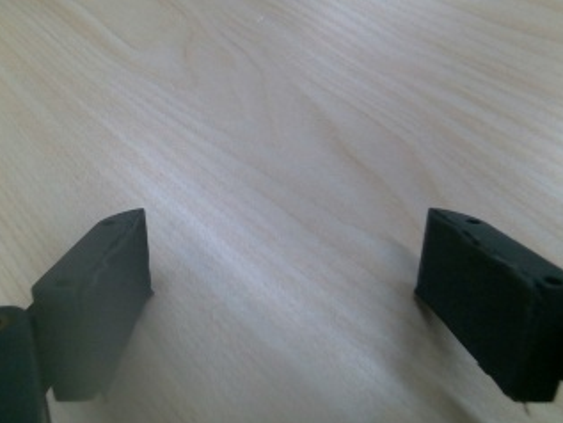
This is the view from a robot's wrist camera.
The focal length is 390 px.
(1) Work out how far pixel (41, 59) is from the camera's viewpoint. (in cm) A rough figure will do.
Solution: Its depth is about 14 cm.
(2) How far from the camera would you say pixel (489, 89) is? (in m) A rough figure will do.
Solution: 0.14 m from the camera.
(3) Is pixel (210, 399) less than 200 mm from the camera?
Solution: Yes
